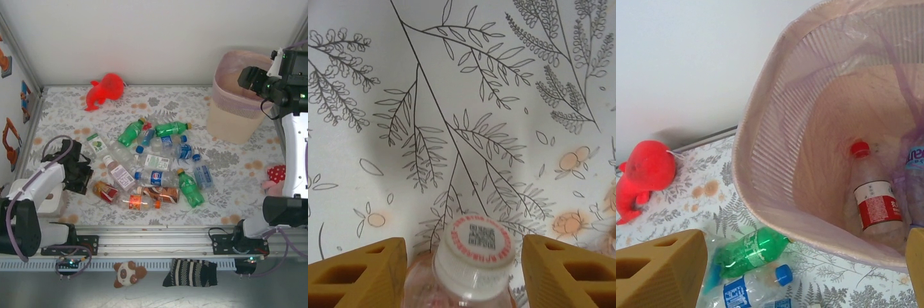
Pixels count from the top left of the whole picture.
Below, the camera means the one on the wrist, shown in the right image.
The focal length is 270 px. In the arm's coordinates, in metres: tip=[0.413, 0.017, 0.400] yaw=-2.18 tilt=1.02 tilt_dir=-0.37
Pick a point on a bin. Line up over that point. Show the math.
Bin: pixel (765, 154)
Spot straight below the gripper: (856, 263)
Offset right in the picture ≈ -0.083 m
Offset up in the picture ≈ 0.102 m
Picture right, in the arm's axes = (cos(yaw), sin(yaw)) = (cos(-2.18), sin(-2.18)) = (-0.572, -0.820)
Picture up, in the arm's axes = (-sin(yaw), cos(yaw)) = (0.820, -0.572)
Move = offset right * picture right + offset up * picture up = -0.083 * (-0.572, -0.820) + 0.102 * (0.820, -0.572) = (0.131, 0.010) m
Goal = tip + move = (0.413, 0.017) + (0.131, 0.010) = (0.544, 0.027) m
Distance to move = sqrt(0.131^2 + 0.010^2) = 0.131 m
Lined up already (within 0.02 m)? 0.131 >= 0.02, so no
